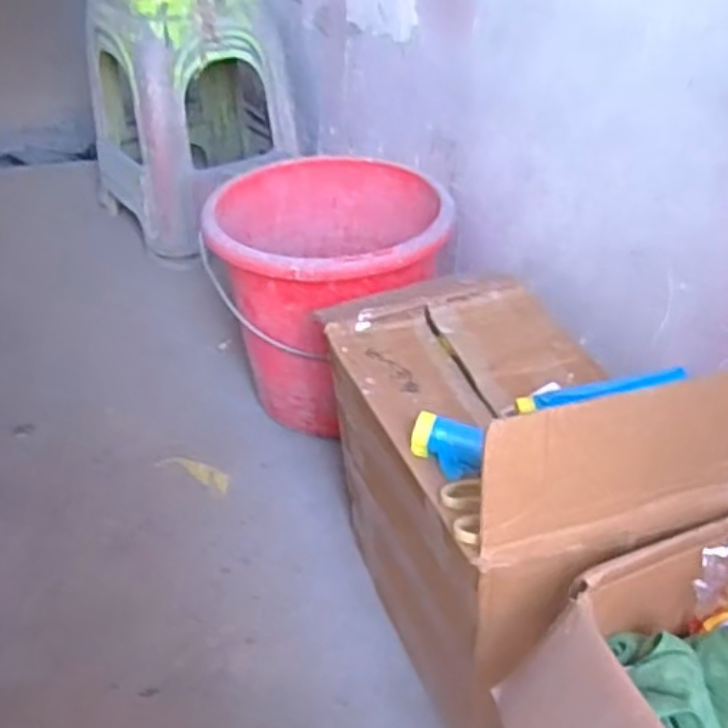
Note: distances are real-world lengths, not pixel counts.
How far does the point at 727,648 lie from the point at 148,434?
3.343ft

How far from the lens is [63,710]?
3.105ft

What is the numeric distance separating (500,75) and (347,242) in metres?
0.396

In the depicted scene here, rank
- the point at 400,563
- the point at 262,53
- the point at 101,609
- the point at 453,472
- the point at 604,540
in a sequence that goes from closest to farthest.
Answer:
the point at 604,540
the point at 453,472
the point at 400,563
the point at 101,609
the point at 262,53

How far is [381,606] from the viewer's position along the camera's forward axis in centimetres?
107.7

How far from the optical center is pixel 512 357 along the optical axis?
3.138 feet

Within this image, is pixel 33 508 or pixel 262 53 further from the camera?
pixel 262 53

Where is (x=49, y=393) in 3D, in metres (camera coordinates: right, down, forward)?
(-0.562, 0.058, 1.530)

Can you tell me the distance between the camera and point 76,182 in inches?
81.87

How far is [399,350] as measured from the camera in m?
0.972

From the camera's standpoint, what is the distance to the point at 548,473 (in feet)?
2.207

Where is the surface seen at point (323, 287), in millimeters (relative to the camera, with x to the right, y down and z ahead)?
(-55, -101, 1181)

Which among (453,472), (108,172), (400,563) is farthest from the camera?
(108,172)

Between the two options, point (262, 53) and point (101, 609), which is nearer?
point (101, 609)

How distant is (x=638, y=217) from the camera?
1.034 metres

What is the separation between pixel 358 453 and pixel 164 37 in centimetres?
102.6

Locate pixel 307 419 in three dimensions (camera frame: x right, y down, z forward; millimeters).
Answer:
(-90, 92, 1351)

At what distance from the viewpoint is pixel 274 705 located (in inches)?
37.77

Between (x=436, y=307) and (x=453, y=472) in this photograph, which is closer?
(x=453, y=472)

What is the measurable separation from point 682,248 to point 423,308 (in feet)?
0.993

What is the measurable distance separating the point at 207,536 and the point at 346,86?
1035 millimetres

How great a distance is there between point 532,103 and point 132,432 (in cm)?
82.3

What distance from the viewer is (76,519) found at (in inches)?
49.20
